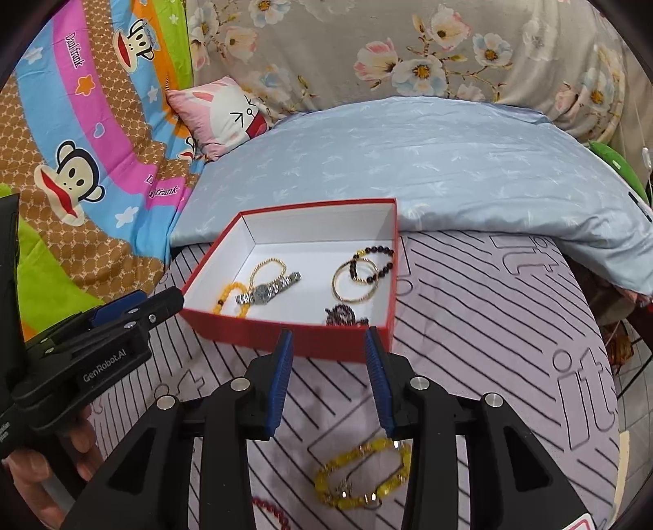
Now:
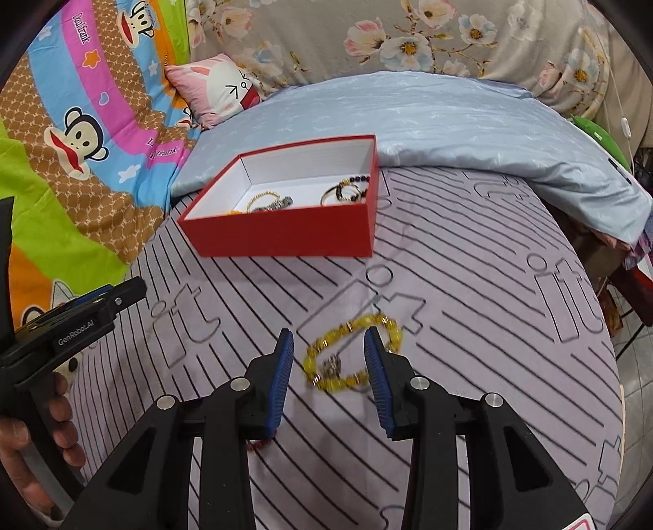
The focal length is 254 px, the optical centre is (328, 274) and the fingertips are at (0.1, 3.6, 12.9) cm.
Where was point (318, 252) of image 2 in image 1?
[330, 357]
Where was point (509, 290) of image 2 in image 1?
[530, 401]
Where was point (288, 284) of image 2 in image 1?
[297, 393]
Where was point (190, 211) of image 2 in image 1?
[189, 288]
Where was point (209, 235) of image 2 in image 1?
[210, 323]
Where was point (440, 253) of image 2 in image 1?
[463, 360]
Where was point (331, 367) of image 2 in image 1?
[343, 491]
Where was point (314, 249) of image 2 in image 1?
[325, 355]
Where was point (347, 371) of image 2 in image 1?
[357, 491]
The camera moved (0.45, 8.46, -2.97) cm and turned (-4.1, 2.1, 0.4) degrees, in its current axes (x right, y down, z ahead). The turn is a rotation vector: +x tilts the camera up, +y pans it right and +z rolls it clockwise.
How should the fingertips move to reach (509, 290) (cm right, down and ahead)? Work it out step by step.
Same point in image 1: (530, 401)
Lens distortion: too large to triangulate
Estimated depth ~ 19.2 cm
Right of the camera ~ 17.0 cm
Down from the camera ~ 1.6 cm
From the fingertips = (right, down, depth) - fingertips = (17.0, 1.6, 19.2) - (0.1, 3.6, 12.9) = (16.9, -2.0, 6.3) cm
Between the fingers? no
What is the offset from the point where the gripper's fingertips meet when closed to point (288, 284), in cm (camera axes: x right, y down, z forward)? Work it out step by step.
Same point in image 1: (297, 393)
Lens distortion: too large to triangulate
Estimated depth ~ 25.3 cm
Right of the camera = (x - centre x) * depth / focal length = (288 - 328) * 25.3 / 254 = -4.0 cm
Down from the camera = (y - centre y) * depth / focal length = (284 - 274) * 25.3 / 254 = 1.0 cm
From the fingertips = (right, down, depth) - fingertips = (-4.0, 1.0, 25.3) - (0.1, 3.6, 12.9) = (-4.1, -2.6, 12.4) cm
Between the fingers? no
